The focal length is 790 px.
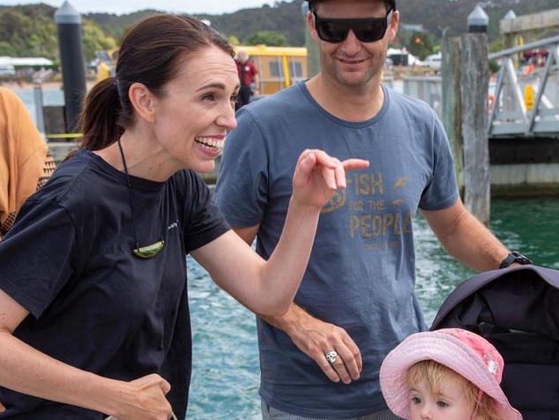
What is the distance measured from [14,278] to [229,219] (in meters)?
0.97

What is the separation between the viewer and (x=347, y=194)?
2.57 meters

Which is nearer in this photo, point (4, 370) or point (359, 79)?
point (4, 370)

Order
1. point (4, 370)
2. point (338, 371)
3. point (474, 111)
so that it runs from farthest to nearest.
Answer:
point (474, 111) > point (338, 371) > point (4, 370)

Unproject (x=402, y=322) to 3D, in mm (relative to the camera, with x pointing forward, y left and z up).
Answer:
(2682, -415, -379)

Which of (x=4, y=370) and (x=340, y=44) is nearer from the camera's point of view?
(x=4, y=370)

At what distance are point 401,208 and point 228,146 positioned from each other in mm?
612

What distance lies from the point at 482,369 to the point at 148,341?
3.24ft

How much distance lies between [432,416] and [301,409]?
42 centimetres

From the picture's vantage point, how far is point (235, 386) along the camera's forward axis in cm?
653

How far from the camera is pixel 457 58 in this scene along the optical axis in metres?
11.8

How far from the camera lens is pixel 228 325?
8197 mm

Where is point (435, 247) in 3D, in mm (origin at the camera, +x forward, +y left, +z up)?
(11594, -2284, -547)

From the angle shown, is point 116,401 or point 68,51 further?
point 68,51

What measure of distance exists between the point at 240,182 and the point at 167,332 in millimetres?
641

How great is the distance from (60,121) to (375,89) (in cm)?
1220

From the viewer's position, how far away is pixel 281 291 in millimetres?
2139

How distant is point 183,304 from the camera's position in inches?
88.4

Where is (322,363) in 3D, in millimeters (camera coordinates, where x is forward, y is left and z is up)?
(2352, -127, -455)

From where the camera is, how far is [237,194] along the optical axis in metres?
2.58

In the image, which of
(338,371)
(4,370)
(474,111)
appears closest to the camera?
(4,370)

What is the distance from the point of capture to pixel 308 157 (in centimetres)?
196

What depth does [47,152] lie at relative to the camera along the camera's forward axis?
9.22 feet
